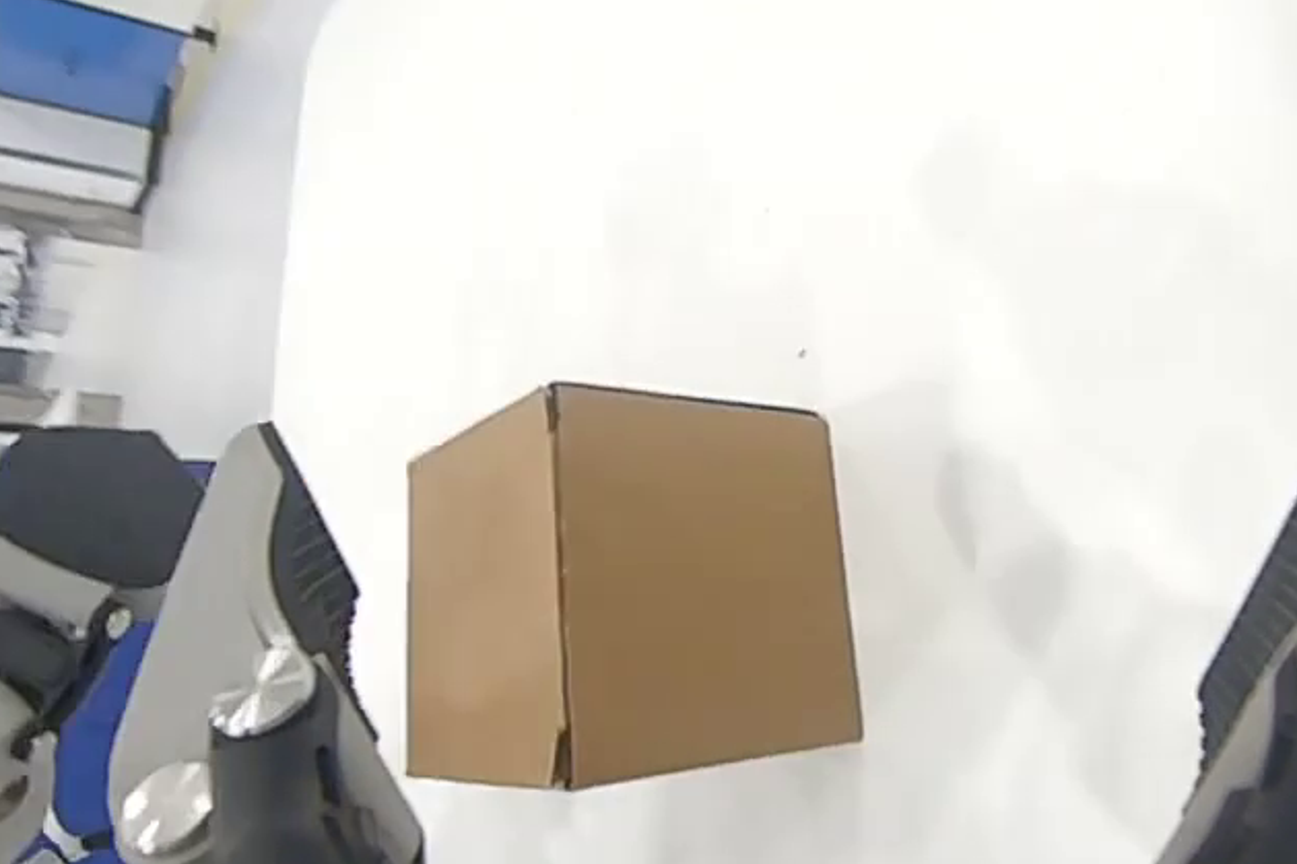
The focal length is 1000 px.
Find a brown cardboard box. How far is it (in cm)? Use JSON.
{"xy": [621, 568], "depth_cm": 20.7}
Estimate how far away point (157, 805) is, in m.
0.075
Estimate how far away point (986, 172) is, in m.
0.234
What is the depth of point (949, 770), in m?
0.215
